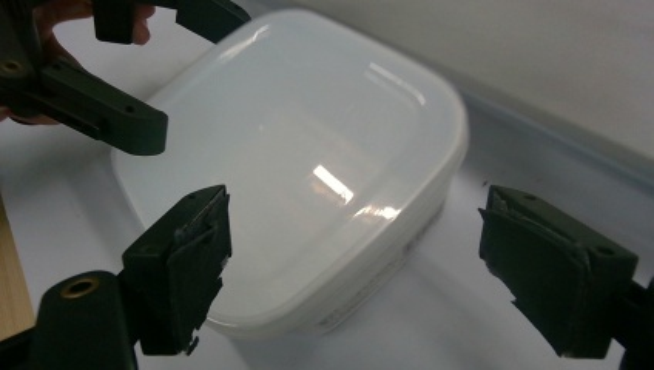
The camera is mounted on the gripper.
Say the depth of the point at x=93, y=170.
A) 42.6 cm
B) 24.0 cm
B
Say the depth of the point at x=335, y=315.
A) 30.1 cm
B) 15.0 cm
B
Say the depth of the point at x=474, y=119.
A) 17.9 cm
B) 9.7 cm
A
Say the depth of the point at x=144, y=128.
A) 12.2 cm
B) 24.4 cm
C) 48.6 cm
D) 6.1 cm
A
Say the depth of the point at x=611, y=131.
A) 14.2 cm
B) 24.8 cm
A
